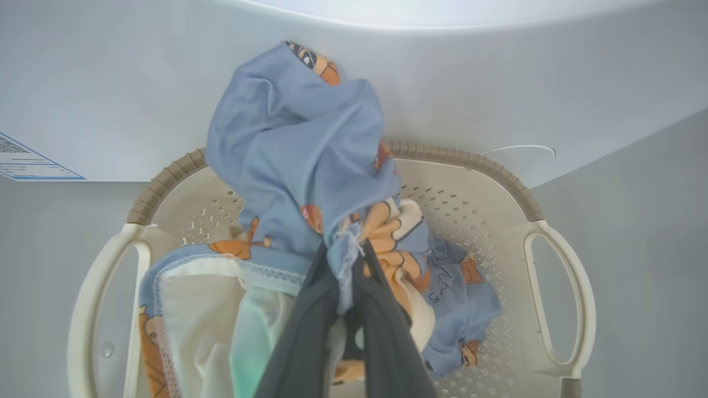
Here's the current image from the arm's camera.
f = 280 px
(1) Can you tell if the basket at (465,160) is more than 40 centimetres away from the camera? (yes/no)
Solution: no
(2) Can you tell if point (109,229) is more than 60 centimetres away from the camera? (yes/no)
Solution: no
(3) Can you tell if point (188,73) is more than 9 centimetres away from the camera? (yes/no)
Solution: yes
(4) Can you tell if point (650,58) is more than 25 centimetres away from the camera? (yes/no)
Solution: no
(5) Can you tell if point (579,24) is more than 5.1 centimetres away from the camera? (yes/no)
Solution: yes
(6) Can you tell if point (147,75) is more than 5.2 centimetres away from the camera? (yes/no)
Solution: yes
